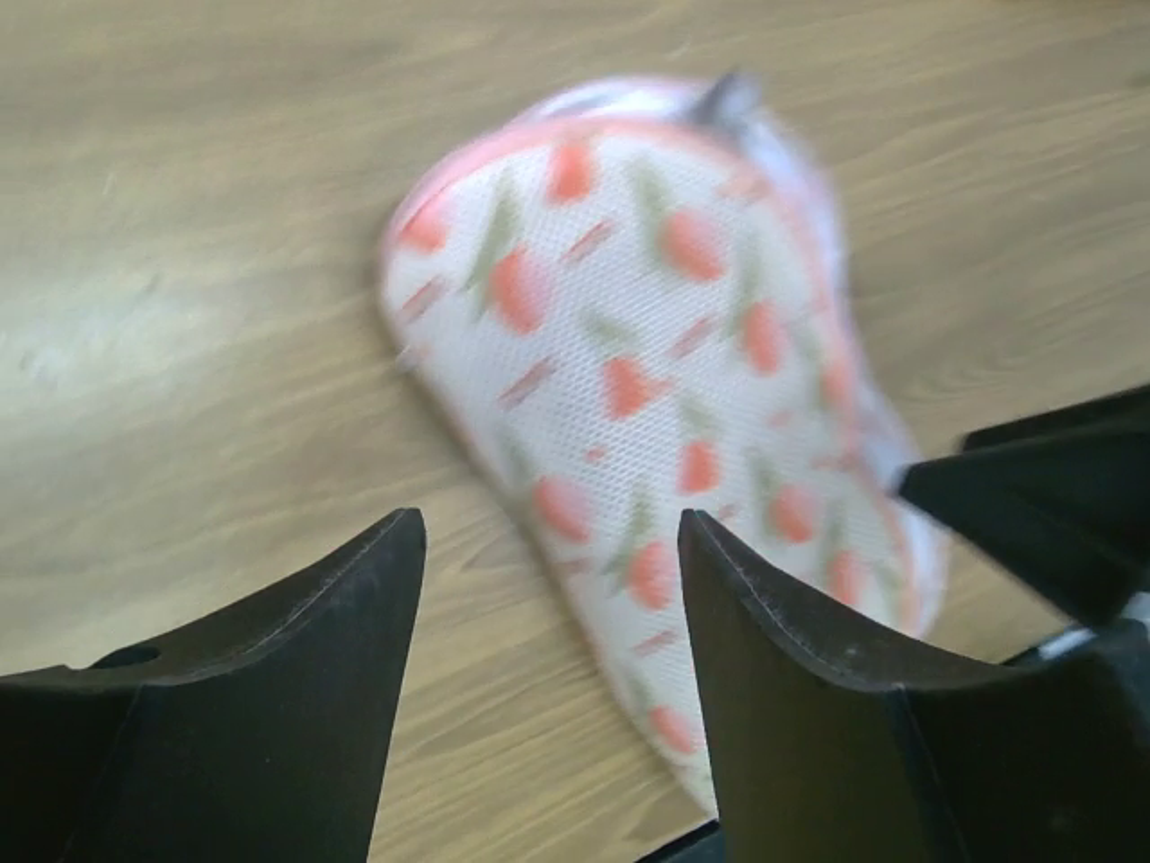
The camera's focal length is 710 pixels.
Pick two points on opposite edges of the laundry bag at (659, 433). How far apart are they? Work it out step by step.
Real size ~ 16.8 cm
Edges: (521, 522), (848, 313)
Apparent size = sqrt((848 - 521)**2 + (522 - 313)**2) = 388 px
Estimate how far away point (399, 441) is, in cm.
29.1
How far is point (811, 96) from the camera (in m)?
0.337
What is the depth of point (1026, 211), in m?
0.396
